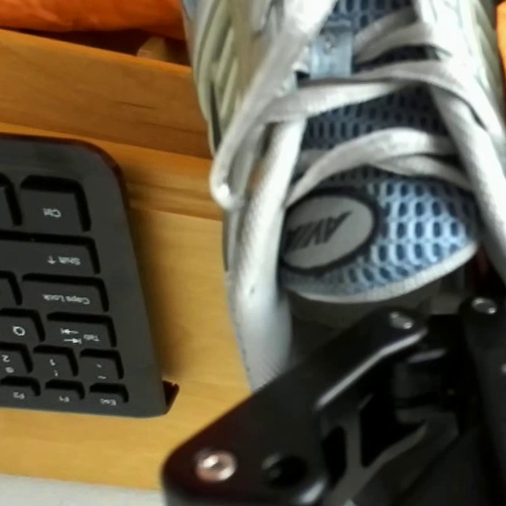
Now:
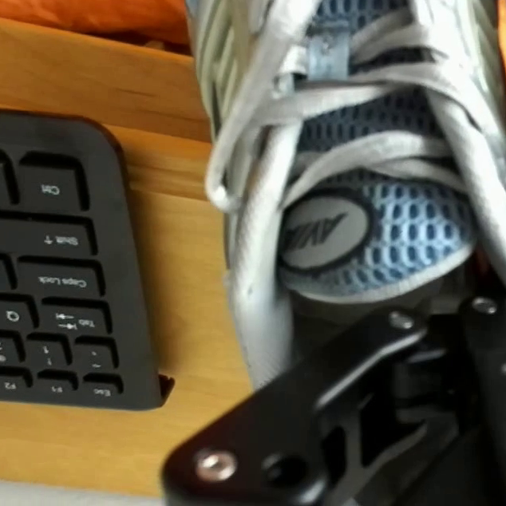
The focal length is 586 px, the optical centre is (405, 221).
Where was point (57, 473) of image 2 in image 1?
[67, 470]
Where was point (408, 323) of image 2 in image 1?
on the gripper
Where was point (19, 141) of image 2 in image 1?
[20, 165]
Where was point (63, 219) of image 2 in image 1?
[65, 239]
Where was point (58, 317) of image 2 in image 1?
[63, 332]
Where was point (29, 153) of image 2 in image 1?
[30, 177]
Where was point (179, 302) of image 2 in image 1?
[182, 313]
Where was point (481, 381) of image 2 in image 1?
on the gripper
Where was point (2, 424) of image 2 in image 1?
[13, 425]
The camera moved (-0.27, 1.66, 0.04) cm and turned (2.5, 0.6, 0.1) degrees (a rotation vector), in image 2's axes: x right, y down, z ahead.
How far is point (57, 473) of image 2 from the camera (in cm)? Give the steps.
Same point in image 1: (67, 470)
Lens distortion: small
Without the rotation = (67, 470) rotated by (-2.5, -0.6, -0.1) degrees = (52, 503)
Disparity in y = 503 − 473 = 30 px
Pixels from centre = 503 − 221 = 282 px
Depth = (focal length × move down − pixels from centre × move ahead) ÷ disparity = (586 × 1.66 − 282 × 0.04) ÷ 30 = (972.76 − 11.28) ÷ 30 = 961.48 ÷ 30 = 32.0 cm
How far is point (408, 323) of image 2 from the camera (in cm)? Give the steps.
Same point in image 1: it moves with the camera, so can't triangulate
Depth by eye ≈ 11.8 cm
